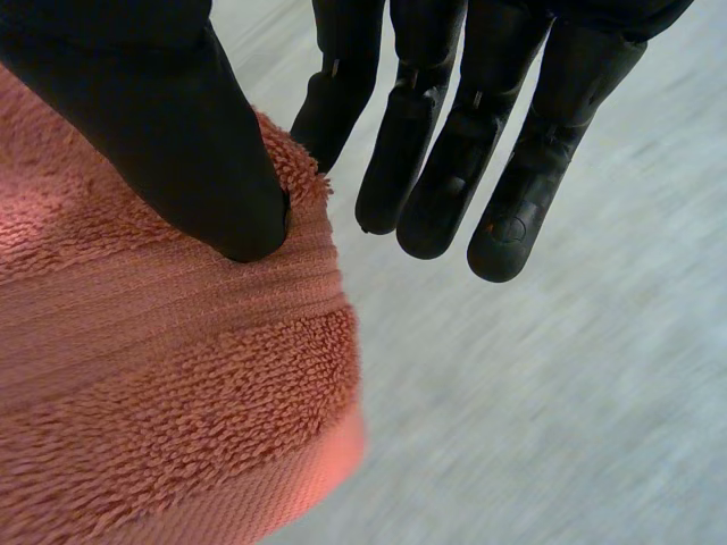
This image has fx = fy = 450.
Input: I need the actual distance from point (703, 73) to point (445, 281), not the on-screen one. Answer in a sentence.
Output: The distance is about 19.6 inches.
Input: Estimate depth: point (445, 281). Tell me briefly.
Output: Maybe 21.7 inches.
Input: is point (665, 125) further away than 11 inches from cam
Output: Yes
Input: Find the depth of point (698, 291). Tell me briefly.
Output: Approximately 23.1 inches.
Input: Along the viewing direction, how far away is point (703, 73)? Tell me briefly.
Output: About 25.1 inches.
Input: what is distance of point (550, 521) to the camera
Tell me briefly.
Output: Depth: 20.6 inches.
